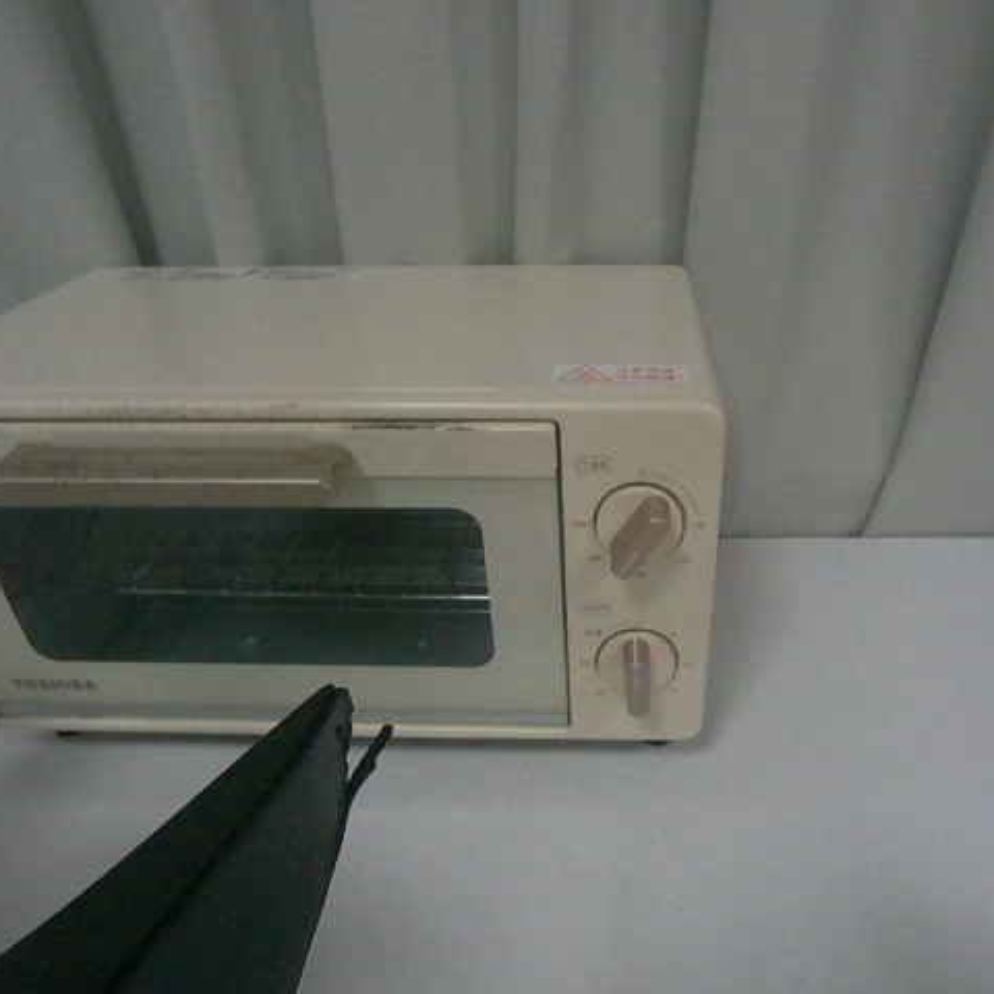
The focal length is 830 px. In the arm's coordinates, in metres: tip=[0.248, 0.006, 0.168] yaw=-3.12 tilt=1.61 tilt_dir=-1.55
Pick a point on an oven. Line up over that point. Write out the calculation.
Oven: pixel (636, 591)
Where the gripper would land: below the image
Error right in the image: about 0.011 m
Error up in the image: about 0.217 m
Image right, in the arm's axes = (cos(yaw), sin(yaw)) = (cos(-3.12), sin(-3.12)) = (-1.000, -0.022)
Image up, in the arm's axes = (-sin(yaw), cos(yaw)) = (0.022, -1.000)
Move = error right * image right + error up * image up = 0.011 * (-1.000, -0.022) + 0.217 * (0.022, -1.000) = (-0.006, -0.217) m
Target = tip + move = (0.248, 0.006) + (-0.006, -0.217) = (0.242, -0.211) m
Length of the move = sqrt((-0.006)^2 + (-0.217)^2) = 0.217 m
Lined up before moving (within 0.02 m)? 0.217 >= 0.02, so no
